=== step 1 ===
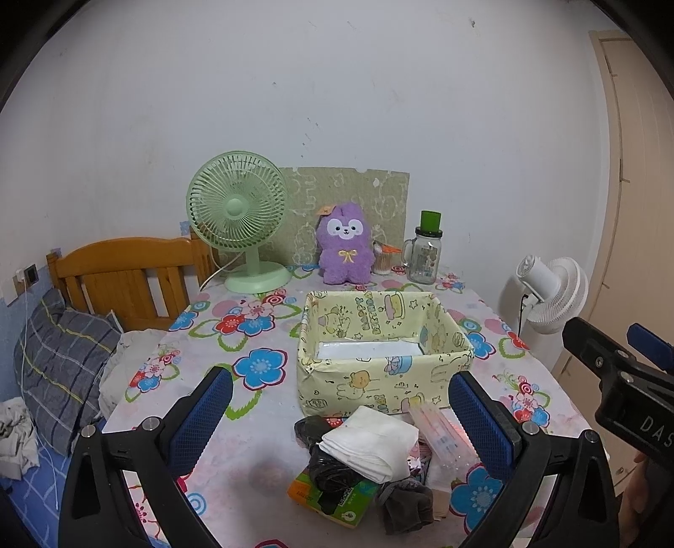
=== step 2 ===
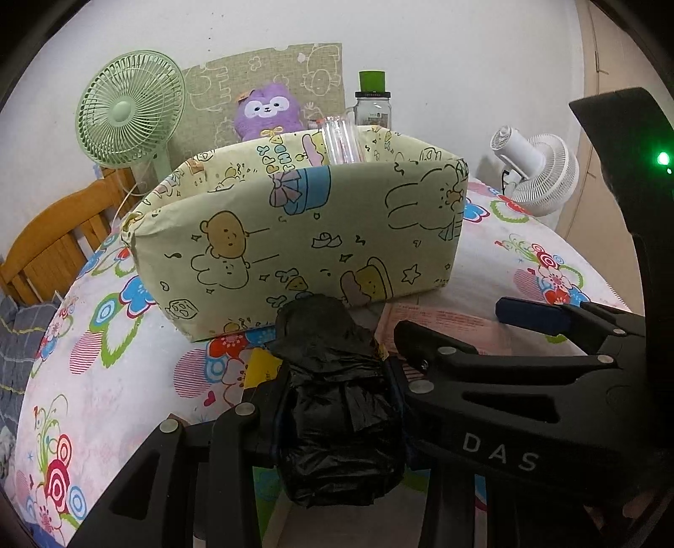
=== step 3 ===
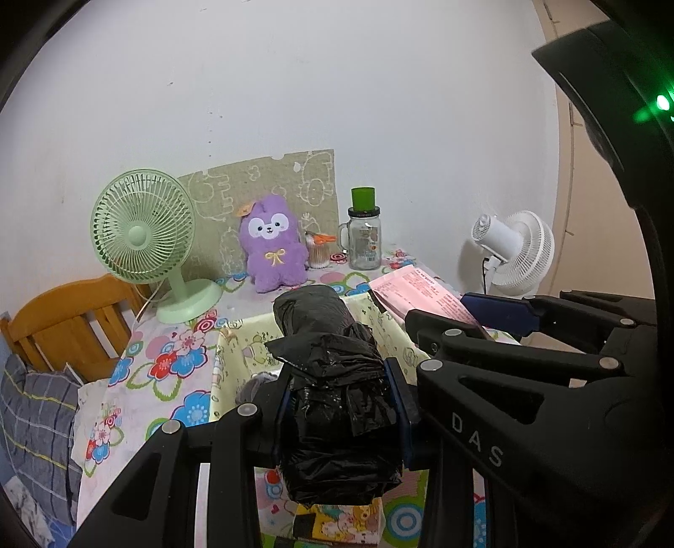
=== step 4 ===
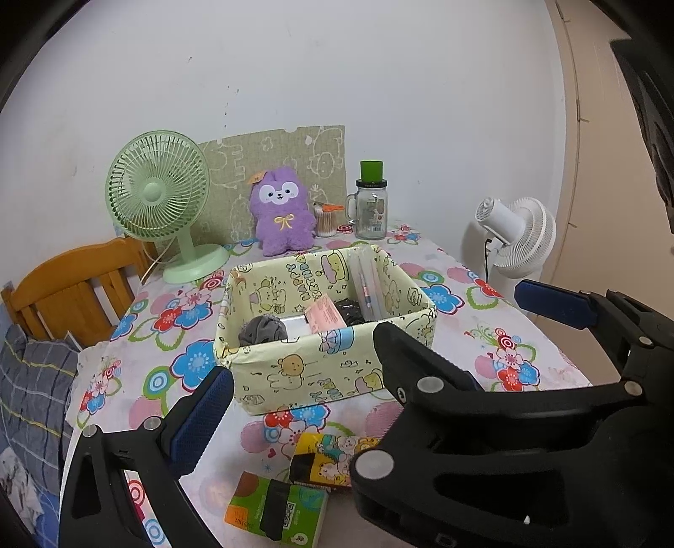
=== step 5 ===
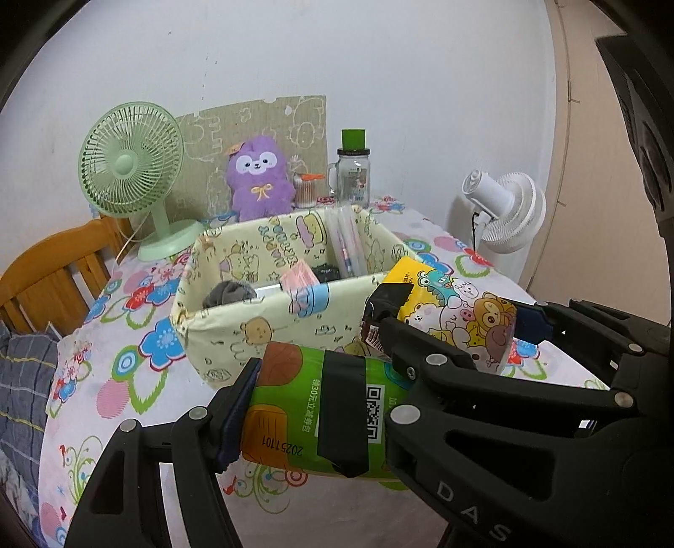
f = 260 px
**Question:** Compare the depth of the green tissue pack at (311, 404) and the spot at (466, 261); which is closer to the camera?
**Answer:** green tissue pack at (311, 404)

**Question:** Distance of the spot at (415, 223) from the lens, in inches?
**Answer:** 20.0

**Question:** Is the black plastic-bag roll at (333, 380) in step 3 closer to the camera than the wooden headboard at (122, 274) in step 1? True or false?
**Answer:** True

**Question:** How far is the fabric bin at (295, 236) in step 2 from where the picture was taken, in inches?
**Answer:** 4.8

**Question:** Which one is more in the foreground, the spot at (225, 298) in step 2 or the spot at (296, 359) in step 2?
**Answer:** spot at (296, 359) in step 2

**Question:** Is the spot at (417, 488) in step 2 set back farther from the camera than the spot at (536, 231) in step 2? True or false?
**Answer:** False

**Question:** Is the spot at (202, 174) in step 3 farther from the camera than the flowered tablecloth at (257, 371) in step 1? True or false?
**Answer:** True

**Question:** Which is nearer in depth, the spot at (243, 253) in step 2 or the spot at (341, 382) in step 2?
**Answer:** spot at (341, 382) in step 2

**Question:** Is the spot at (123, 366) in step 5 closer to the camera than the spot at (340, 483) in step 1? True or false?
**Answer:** False

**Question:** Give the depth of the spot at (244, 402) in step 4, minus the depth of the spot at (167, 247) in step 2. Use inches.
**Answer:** 4.5

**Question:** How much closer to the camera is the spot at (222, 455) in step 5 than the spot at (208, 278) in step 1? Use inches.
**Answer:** 25.1

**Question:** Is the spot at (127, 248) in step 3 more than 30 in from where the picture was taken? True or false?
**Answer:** False

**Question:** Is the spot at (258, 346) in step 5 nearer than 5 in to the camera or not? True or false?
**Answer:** False

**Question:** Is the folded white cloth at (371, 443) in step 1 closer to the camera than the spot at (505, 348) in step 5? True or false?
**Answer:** False

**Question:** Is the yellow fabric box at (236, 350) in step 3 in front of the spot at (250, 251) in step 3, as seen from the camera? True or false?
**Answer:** True

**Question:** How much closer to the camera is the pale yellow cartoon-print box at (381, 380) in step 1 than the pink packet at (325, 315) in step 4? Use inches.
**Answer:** 2.0

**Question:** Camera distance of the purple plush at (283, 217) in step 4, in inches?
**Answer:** 21.2

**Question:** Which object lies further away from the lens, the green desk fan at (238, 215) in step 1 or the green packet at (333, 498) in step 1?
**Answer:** green desk fan

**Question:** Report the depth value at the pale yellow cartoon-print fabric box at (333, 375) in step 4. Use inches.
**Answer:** 8.7

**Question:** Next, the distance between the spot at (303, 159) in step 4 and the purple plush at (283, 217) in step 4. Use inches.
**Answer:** 7.5

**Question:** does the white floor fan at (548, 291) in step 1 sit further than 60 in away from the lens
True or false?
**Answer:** False

